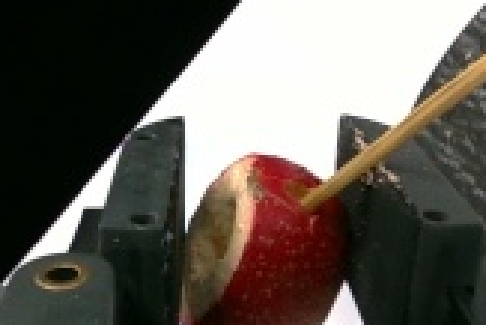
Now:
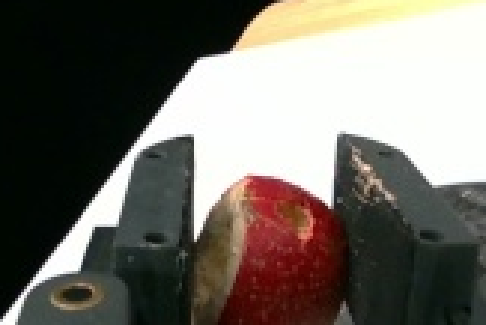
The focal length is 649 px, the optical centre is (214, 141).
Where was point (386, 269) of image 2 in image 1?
on the gripper
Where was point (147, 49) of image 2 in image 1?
out of view
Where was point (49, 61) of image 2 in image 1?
out of view
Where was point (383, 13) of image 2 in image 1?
out of view
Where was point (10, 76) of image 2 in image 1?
out of view
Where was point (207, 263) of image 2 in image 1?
on the gripper
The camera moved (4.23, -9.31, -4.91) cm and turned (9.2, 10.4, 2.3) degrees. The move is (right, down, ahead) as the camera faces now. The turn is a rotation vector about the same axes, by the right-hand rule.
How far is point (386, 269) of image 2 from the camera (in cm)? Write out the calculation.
In image 1: it moves with the camera, so can't triangulate
Depth ≈ 8.3 cm
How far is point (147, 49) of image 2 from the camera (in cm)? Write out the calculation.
In image 1: out of view, so can't triangulate
Depth ≈ 137.6 cm
